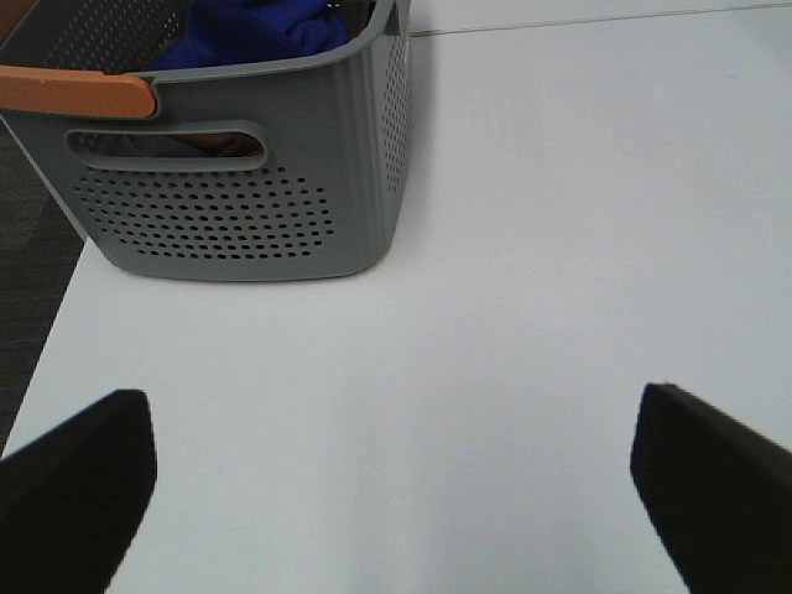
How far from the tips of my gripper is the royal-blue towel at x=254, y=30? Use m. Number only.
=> 0.445
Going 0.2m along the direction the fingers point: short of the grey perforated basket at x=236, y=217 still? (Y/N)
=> Y
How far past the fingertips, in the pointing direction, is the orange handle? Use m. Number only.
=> 0.244
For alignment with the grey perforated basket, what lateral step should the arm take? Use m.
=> left: 0.104
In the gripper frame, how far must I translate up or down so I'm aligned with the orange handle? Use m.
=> up: 0.045
